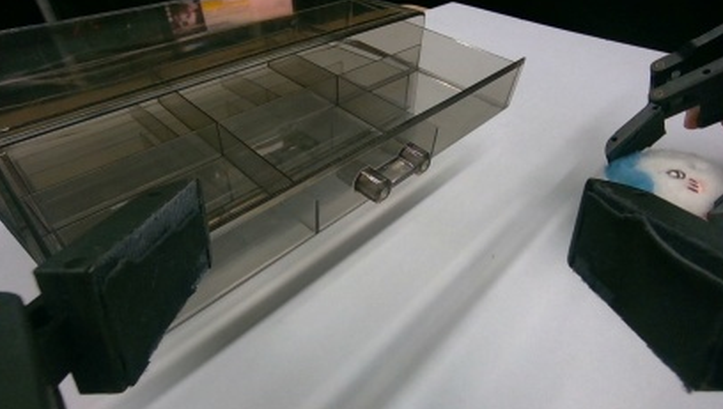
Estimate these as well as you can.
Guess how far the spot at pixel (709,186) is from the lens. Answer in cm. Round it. It's roughly 19 cm from the lens.
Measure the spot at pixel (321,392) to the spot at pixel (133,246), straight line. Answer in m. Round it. roughly 0.13 m
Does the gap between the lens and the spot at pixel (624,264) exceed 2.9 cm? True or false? true
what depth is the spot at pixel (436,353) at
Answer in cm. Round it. About 18 cm.
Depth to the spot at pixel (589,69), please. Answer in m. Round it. About 0.46 m from the camera.
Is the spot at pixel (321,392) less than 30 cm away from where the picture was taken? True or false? true
